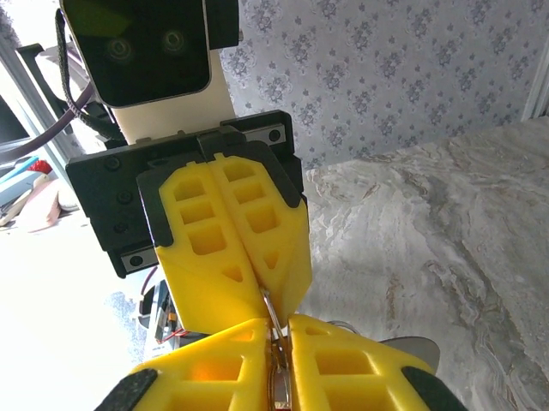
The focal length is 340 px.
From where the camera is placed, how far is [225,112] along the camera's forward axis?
16.1cm

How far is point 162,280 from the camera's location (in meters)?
0.528

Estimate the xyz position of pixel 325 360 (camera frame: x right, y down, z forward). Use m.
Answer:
(0.011, 0.033, 0.071)

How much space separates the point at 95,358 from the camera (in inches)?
17.26

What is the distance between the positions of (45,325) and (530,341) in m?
0.636

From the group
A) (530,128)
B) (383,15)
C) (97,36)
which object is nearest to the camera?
(97,36)

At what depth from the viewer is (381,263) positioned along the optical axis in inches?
19.04

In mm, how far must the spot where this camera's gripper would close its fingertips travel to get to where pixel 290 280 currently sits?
15

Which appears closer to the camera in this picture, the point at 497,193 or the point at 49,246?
the point at 497,193

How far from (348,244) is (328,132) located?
29.5 centimetres

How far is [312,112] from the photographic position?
2.255 feet

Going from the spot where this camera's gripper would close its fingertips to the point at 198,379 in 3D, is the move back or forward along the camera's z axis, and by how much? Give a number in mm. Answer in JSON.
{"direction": "back", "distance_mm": 22}

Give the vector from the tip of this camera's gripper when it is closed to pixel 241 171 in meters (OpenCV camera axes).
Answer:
(-0.014, -0.048, 0.034)

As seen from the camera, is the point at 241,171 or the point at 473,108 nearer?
the point at 241,171

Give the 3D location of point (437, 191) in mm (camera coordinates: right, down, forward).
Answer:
(284, -25, 583)

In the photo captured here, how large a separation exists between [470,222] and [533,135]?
0.313 meters

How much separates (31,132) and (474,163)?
0.817 meters

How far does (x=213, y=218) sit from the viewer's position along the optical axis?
10.8cm

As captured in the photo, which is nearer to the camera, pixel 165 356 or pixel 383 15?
pixel 165 356

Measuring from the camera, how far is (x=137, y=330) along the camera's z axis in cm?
46.2

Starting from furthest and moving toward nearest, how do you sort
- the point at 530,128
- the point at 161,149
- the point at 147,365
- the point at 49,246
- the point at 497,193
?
the point at 530,128, the point at 49,246, the point at 497,193, the point at 161,149, the point at 147,365

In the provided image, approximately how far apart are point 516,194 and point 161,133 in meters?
0.596

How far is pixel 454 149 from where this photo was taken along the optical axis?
0.675m

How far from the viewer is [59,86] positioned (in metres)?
0.382

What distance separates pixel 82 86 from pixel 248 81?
34.2 cm

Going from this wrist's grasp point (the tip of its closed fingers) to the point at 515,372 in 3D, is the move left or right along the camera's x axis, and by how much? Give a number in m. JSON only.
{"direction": "right", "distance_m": 0.247}

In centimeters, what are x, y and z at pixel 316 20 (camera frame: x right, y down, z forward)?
(7.1, -32.8, 58.6)
